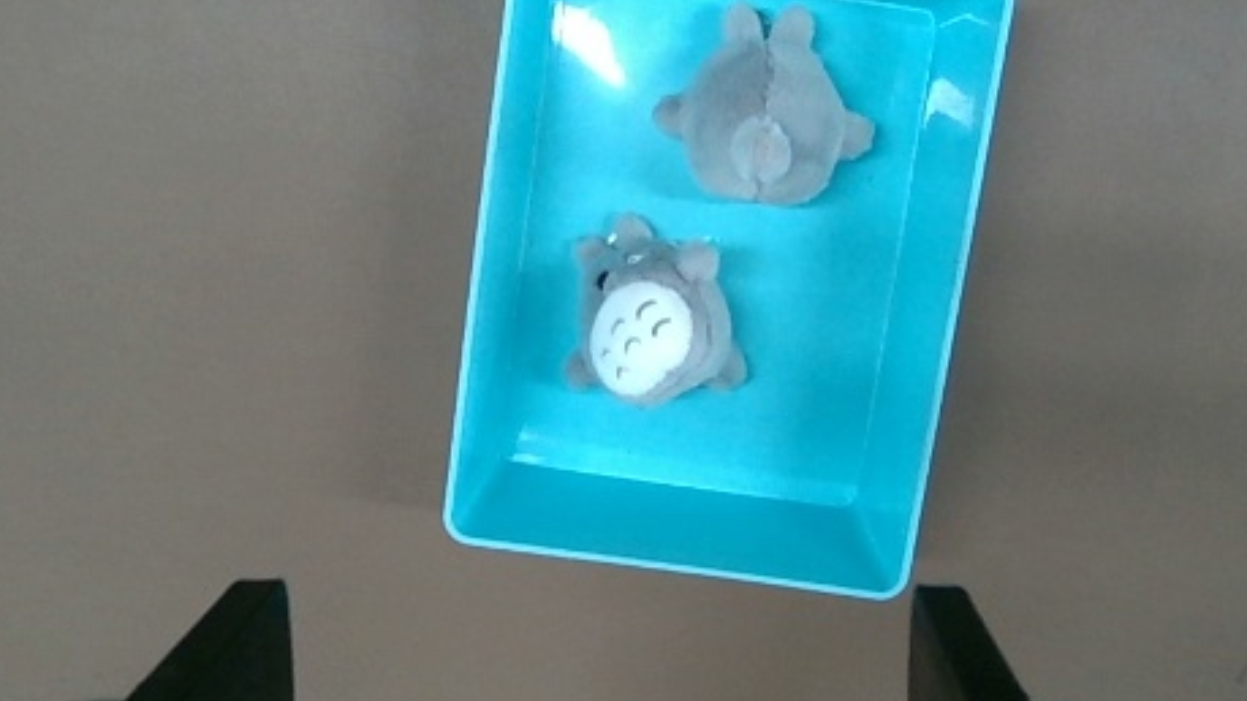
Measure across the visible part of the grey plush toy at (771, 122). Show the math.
Physical size ≈ 9.1 cm
Opposite edges: (721, 50), (819, 191)
Size in pixels = √((819 − 721)² + (191 − 50)²) = 172 px
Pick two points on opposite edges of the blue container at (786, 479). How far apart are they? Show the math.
Physical size ≈ 24.6 cm
Opposite edges: (479, 221), (960, 289)
Size in pixels = √((960 − 479)² + (289 − 221)²) = 486 px
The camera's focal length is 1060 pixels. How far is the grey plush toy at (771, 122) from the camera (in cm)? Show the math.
Depth = focal length × physical size ÷ size in pixels = 1060 × 9.1 ÷ 172 = 56.1 cm
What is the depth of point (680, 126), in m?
0.581
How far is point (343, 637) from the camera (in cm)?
65.1
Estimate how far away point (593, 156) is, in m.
0.613
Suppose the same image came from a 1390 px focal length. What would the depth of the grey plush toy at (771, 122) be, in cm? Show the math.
Depth = focal length × physical size ÷ size in pixels = 1390 × 9.1 ÷ 172 = 73.5 cm
